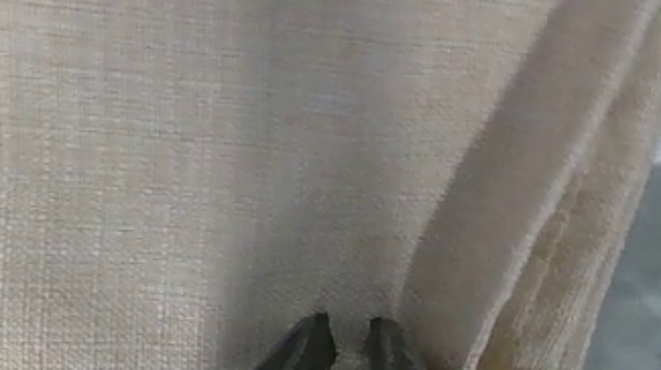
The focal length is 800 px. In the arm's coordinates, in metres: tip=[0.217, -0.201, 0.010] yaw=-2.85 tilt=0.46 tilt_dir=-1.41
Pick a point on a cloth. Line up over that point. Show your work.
Cloth: pixel (145, 57)
Going straight down, the gripper lands at: (343, 330)
Gap right in the image ~ -0.030 m
Gap up in the image ~ 0.052 m
Image right, in the arm's axes = (cos(yaw), sin(yaw)) = (cos(-2.85), sin(-2.85)) = (-0.958, -0.287)
Image up, in the arm's axes = (-sin(yaw), cos(yaw)) = (0.287, -0.958)
Move = gap right * image right + gap up * image up = -0.030 * (-0.958, -0.287) + 0.052 * (0.287, -0.958) = (0.044, -0.041) m
New position = tip + move = (0.217, -0.201) + (0.044, -0.041) = (0.261, -0.242) m
Length of the move = sqrt(0.044**2 + (-0.041)**2) = 0.060 m
Lined up already (within 0.02 m)? 0.060 >= 0.02, so no
